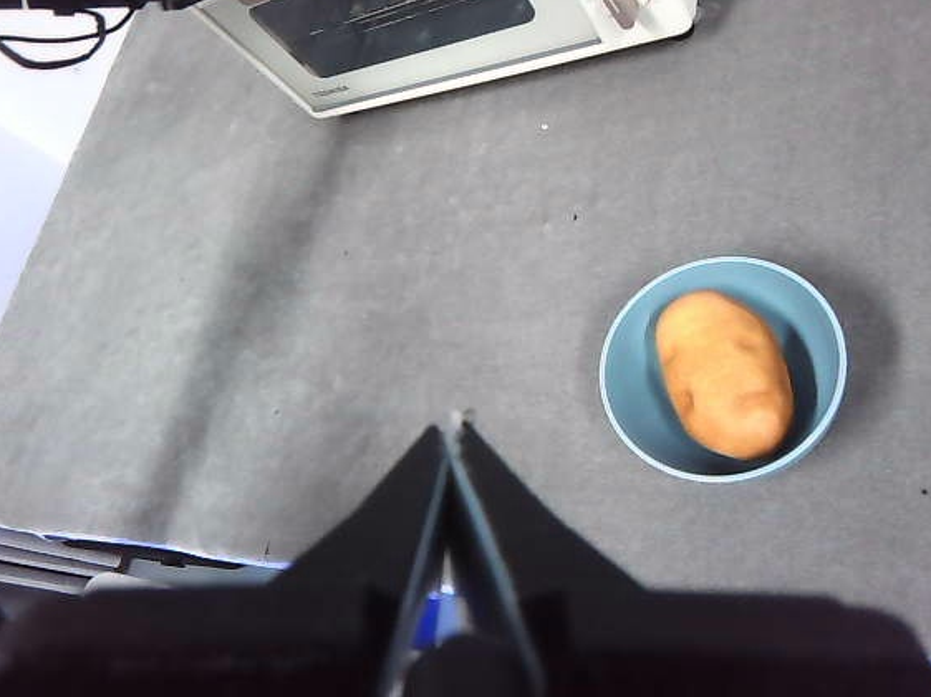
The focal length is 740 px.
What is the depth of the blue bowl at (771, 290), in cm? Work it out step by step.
Physical span ≈ 12.0 cm
Edges: (600, 370), (845, 370)
Span in the image = 845 − 600 = 245 px
Depth = focal length × physical span / span in the image = 740 × 12.0 / 245 = 36.2 cm
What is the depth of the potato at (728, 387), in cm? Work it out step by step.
Physical span ≈ 8.9 cm
Edges: (704, 289), (746, 458)
Span in the image = √((746 − 704)² + (458 − 289)²) = 174 px
Depth = focal length × physical span / span in the image = 740 × 8.9 / 174 = 37.9 cm
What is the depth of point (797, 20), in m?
0.503
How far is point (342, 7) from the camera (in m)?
0.569
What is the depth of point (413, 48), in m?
0.596
